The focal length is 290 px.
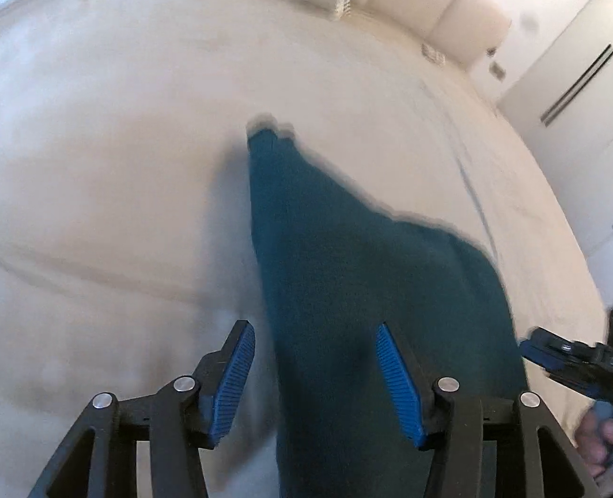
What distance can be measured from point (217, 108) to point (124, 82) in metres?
0.118

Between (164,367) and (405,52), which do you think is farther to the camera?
(405,52)

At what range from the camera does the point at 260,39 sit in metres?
0.430

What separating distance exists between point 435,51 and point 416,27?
0.706 feet

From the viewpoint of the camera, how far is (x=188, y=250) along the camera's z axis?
0.182 metres

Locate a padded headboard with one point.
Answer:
[445, 4]

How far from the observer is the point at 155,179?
196 mm

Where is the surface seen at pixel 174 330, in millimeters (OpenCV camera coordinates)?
(-76, 46, 152)

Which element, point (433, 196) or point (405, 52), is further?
point (405, 52)

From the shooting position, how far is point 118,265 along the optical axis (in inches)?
6.08

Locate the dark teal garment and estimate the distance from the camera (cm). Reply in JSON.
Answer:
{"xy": [361, 306], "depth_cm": 16.2}

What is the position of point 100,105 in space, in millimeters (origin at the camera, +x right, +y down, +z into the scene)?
(-199, -138, 206)

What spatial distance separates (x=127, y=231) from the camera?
168mm

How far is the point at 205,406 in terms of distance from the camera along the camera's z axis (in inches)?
2.74

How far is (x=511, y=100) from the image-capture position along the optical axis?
1.899m

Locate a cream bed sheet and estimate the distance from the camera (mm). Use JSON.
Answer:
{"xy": [110, 183], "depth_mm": 176}

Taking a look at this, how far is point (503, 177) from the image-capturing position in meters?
0.601

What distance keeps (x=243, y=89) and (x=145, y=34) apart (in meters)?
0.213

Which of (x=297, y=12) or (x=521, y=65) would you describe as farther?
(x=521, y=65)

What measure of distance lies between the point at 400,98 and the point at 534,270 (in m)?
0.438
